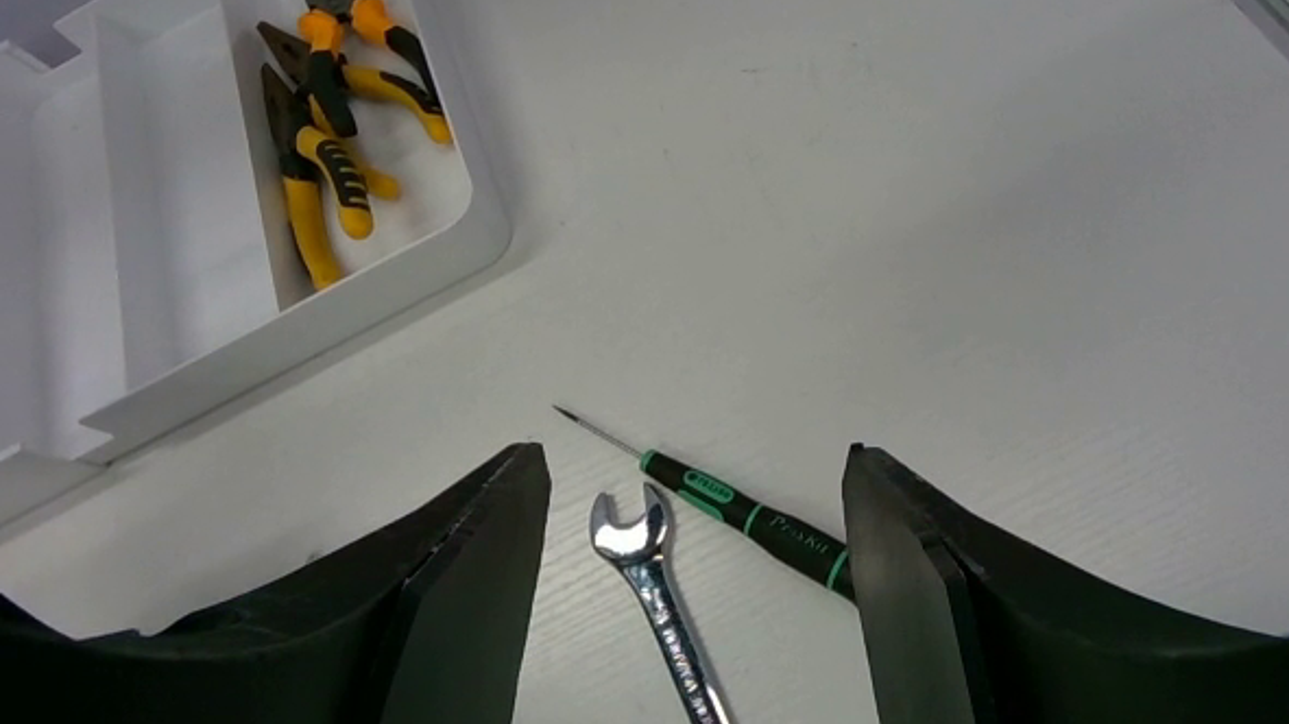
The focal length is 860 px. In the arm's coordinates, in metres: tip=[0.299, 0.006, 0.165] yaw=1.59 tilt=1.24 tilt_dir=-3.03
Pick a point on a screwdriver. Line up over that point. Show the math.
Screwdriver: at (801, 546)
Where the gripper would land: (824, 570)
Gap right in the image ≈ -0.007 m
Gap up in the image ≈ 0.008 m
Image right, in the arm's axes = (cos(yaw), sin(yaw)) = (cos(1.59), sin(1.59)) = (-0.019, 1.000)
Image up, in the arm's axes = (-sin(yaw), cos(yaw)) = (-1.000, -0.019)
Move = gap right × image right + gap up × image up = -0.007 × (-0.019, 1.000) + 0.008 × (-1.000, -0.019) = (-0.008, -0.007) m
Target = tip + move = (0.299, 0.006) + (-0.008, -0.007) = (0.291, -0.001) m
Length of the move = √((-0.008)² + (-0.007)²) = 0.011 m
Lined up to begin with (within 0.02 m)? 0.011 < 0.02, so yes
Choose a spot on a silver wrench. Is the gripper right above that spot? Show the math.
Silver wrench: at (633, 546)
Where the gripper would land: (824, 570)
Gap right in the image ≈ -0.071 m
Gap up in the image ≈ 0.012 m
Image right, in the arm's axes = (cos(yaw), sin(yaw)) = (cos(1.59), sin(1.59)) = (-0.019, 1.000)
Image up, in the arm's axes = (-sin(yaw), cos(yaw)) = (-1.000, -0.019)
Move = gap right × image right + gap up × image up = -0.071 × (-0.019, 1.000) + 0.012 × (-1.000, -0.019) = (-0.011, -0.071) m
Target = tip + move = (0.299, 0.006) + (-0.011, -0.071) = (0.288, -0.065) m
Length of the move = √((-0.011)² + (-0.071)²) = 0.072 m
Lined up (within 0.02 m)? 0.072 ≥ 0.02, so no
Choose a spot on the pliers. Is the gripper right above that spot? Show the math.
Pliers: at (332, 1)
Where the gripper would land: (824, 570)
Gap right in the image ≈ -0.242 m
Gap up in the image ≈ 0.304 m
Image right, in the arm's axes = (cos(yaw), sin(yaw)) = (cos(1.59), sin(1.59)) = (-0.019, 1.000)
Image up, in the arm's axes = (-sin(yaw), cos(yaw)) = (-1.000, -0.019)
Move = gap right × image right + gap up × image up = -0.242 × (-0.019, 1.000) + 0.304 × (-1.000, -0.019) = (-0.299, -0.248) m
Target = tip + move = (0.299, 0.006) + (-0.299, -0.248) = (0.000, -0.242) m
Length of the move = √((-0.299)² + (-0.248)²) = 0.388 m
Lined up (within 0.02 m)? 0.388 ≥ 0.02, so no
